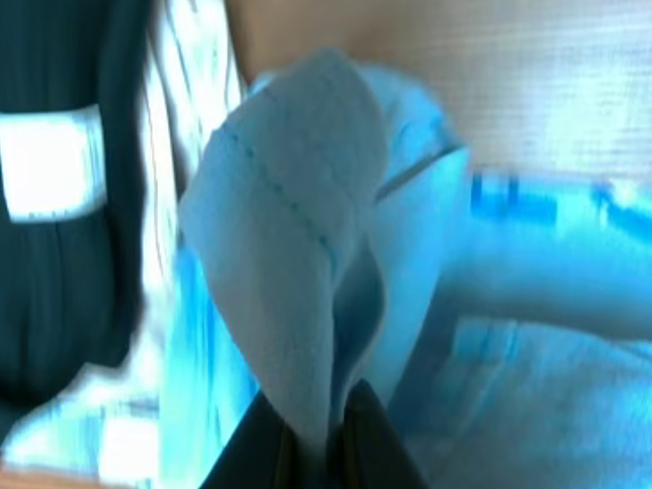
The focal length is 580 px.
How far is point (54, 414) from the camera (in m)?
0.26
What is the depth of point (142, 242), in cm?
21.9
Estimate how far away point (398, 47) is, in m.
0.24
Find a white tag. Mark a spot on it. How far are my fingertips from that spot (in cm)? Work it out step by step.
Where the fingertips would meet: pixel (311, 404), depth ≈ 9.5 cm
White tag: pixel (51, 142), depth ≈ 17.4 cm
Ahead = object depth − fingertip depth = 17.4 − 9.5 = 7.9 cm
Right of the fingertips ≈ -7.9 cm
Down from the fingertips ≈ -5.1 cm
Distance = √(ahead² + right² + down²) = √(7.9² + (-7.9)² + (-5.1)²) = 12.3 cm
